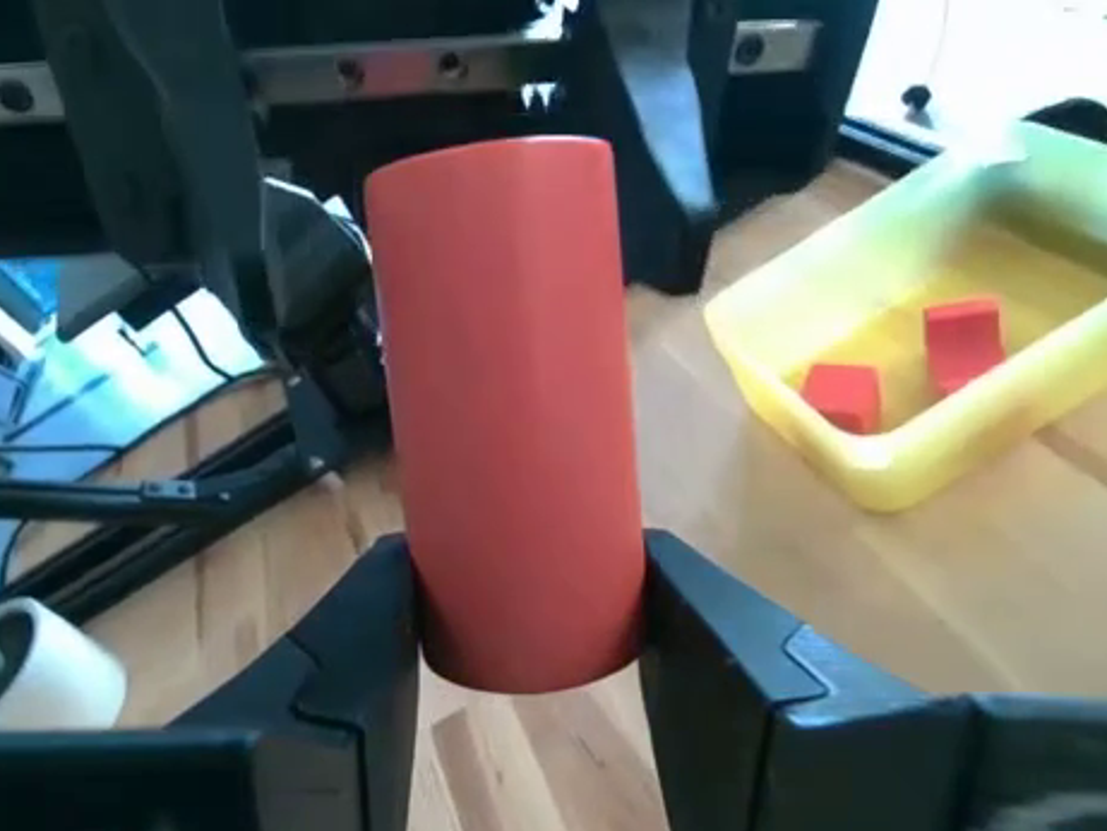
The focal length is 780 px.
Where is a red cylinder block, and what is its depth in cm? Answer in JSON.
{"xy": [491, 214], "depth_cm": 8.4}
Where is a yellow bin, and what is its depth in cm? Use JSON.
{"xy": [1040, 219], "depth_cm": 40.4}
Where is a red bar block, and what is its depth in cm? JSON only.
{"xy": [966, 349], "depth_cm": 37.2}
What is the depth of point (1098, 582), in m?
0.30
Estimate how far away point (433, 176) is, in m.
0.09
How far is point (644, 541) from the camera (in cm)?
10.2
